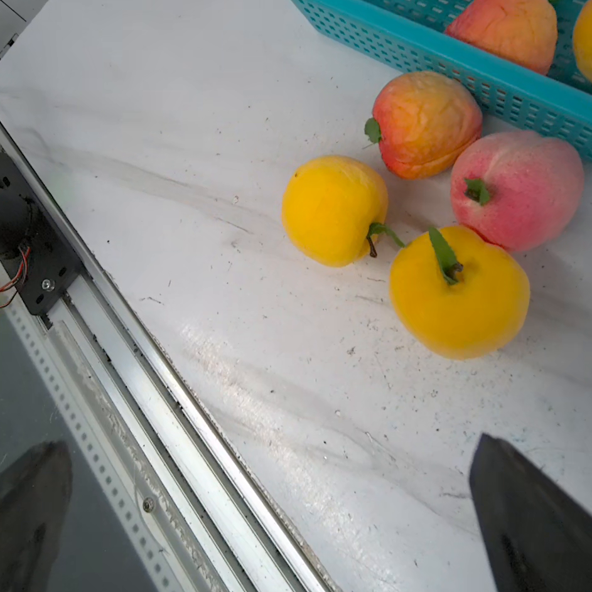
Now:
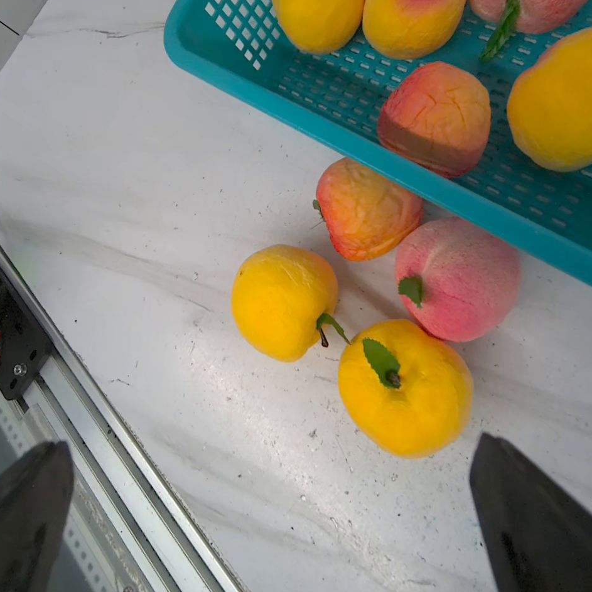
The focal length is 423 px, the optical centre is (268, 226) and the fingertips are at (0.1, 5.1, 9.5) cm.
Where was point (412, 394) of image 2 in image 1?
[470, 289]
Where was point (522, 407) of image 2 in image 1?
[570, 327]
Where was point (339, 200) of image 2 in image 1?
[401, 107]
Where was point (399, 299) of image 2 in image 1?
[451, 216]
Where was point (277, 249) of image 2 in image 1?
[332, 157]
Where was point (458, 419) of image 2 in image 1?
[516, 317]
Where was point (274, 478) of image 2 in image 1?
[308, 394]
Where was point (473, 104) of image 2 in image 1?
[543, 19]
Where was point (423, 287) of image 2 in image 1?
[486, 187]
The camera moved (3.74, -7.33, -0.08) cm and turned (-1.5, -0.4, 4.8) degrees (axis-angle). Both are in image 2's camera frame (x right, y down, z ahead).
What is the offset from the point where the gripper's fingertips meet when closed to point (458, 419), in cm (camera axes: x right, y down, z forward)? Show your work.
In image 1: (516, 317)
Lens distortion: small
Without the rotation = (516, 317) rotated by (1.5, 0.4, -4.8) degrees = (525, 285)
Parallax in y = 285 - 419 = -134 px
Pixels from centre = 285 - 226 = 59 px
Depth = (focal length · move down - pixels from centre · move ahead) / parallax = (423 · (-7.33) - 59 · (-0.08)) / (-134) = (-3100.59 - (-4.72)) / (-134) = -3095.87 / (-134) = 23.1 cm
Right of the camera ≈ 10.4 cm
Down from the camera ≈ 9.9 cm
From the fingertips = (right, down, depth) - fingertips = (10.4, 9.9, 23.1) - (0.1, 5.1, 9.5) = (10.3, 4.8, 13.6) cm
Between the fingers? no
